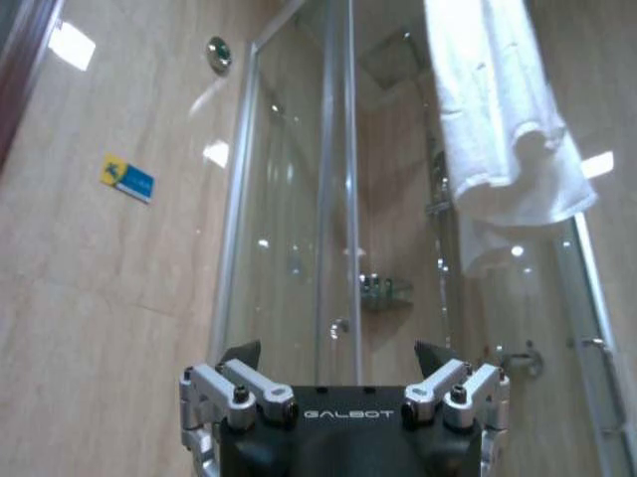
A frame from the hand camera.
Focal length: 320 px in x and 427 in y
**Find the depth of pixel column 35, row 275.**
Approx. 652 millimetres

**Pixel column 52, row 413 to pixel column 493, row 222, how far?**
Approx. 919 millimetres

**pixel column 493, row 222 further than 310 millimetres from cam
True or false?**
True

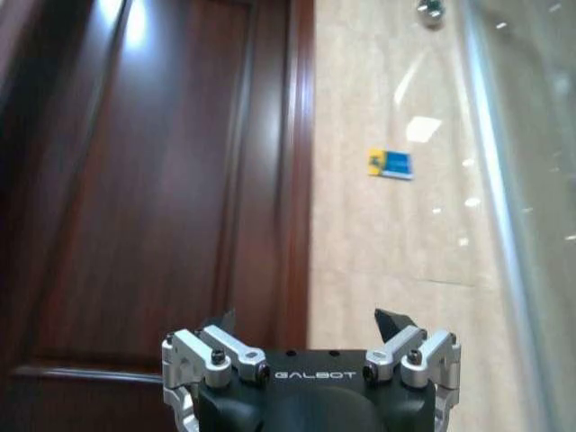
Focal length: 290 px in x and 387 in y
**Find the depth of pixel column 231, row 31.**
Approx. 986 millimetres

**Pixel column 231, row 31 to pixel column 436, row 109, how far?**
Approx. 682 millimetres

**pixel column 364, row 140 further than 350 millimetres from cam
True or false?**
True

